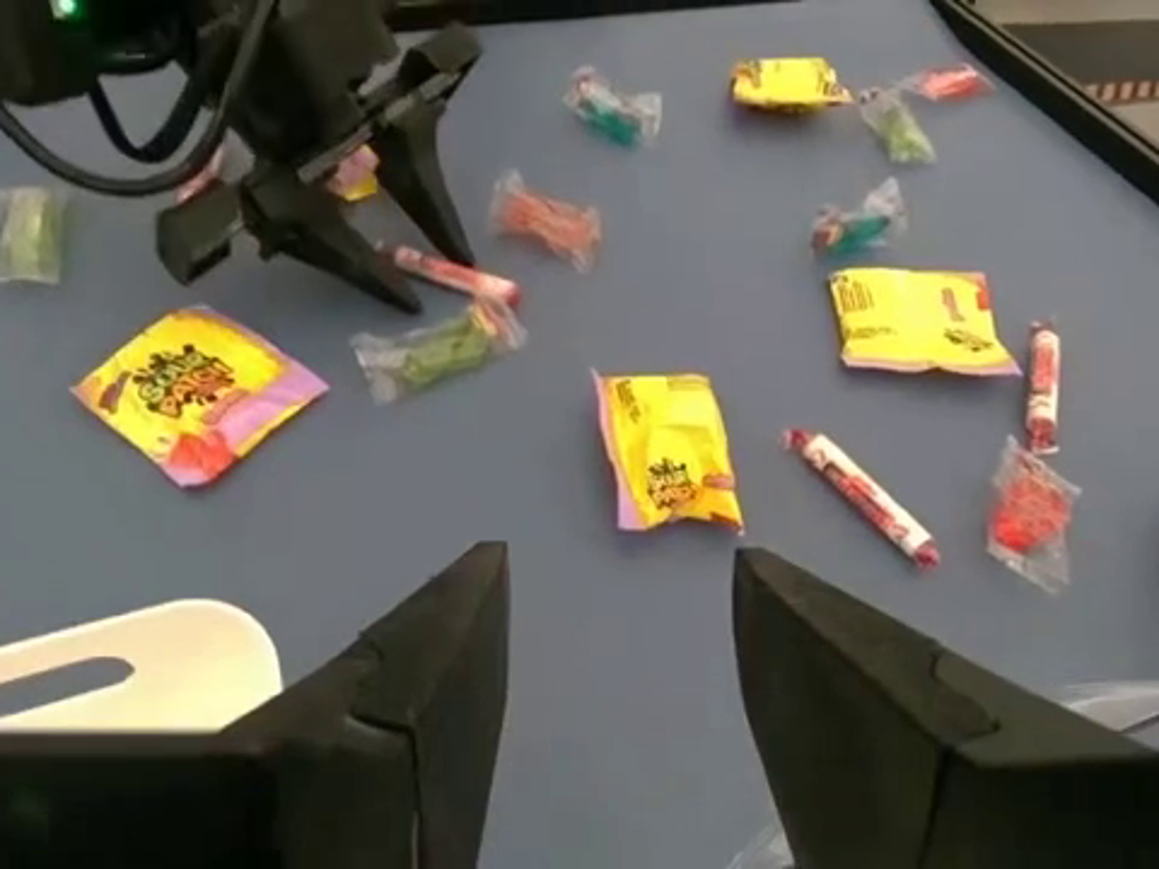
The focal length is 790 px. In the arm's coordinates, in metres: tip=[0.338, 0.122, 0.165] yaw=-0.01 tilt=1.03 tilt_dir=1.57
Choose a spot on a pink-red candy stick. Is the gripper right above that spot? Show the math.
Pink-red candy stick: pixel (810, 445)
Spot straight below the gripper: (600, 842)
Offset right in the picture: about 0.095 m
Offset up in the picture: about 0.156 m
Picture right, in the arm's axes = (cos(yaw), sin(yaw)) = (cos(-0.01), sin(-0.01)) = (1.000, -0.010)
Picture up, in the arm's axes = (-sin(yaw), cos(yaw)) = (0.010, 1.000)
Move = offset right * picture right + offset up * picture up = 0.095 * (1.000, -0.010) + 0.156 * (0.010, 1.000) = (0.097, 0.155) m
Goal = tip + move = (0.338, 0.122) + (0.097, 0.155) = (0.435, 0.277) m
Distance to move = sqrt(0.097^2 + 0.155^2) = 0.183 m
Lined up (within 0.02 m)? 0.183 >= 0.02, so no
